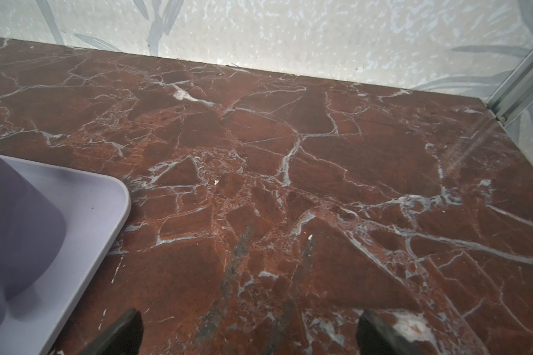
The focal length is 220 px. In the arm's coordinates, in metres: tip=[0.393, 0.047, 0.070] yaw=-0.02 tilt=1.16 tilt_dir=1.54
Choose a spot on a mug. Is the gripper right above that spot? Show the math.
Mug: at (3, 222)
Where the gripper would land: (242, 343)
Offset right in the image ≈ -0.151 m
Offset up in the image ≈ 0.055 m
Image right, in the arm's axes = (cos(yaw), sin(yaw)) = (cos(-0.02), sin(-0.02)) = (1.000, -0.020)
Image up, in the arm's axes = (-sin(yaw), cos(yaw)) = (0.020, 1.000)
Move = offset right * image right + offset up * image up = -0.151 * (1.000, -0.020) + 0.055 * (0.020, 1.000) = (-0.150, 0.058) m
Goal = tip + move = (0.393, 0.047) + (-0.150, 0.058) = (0.243, 0.105) m
Distance to move = sqrt((-0.150)^2 + 0.058^2) = 0.161 m
Lined up (within 0.02 m)? 0.161 >= 0.02, so no
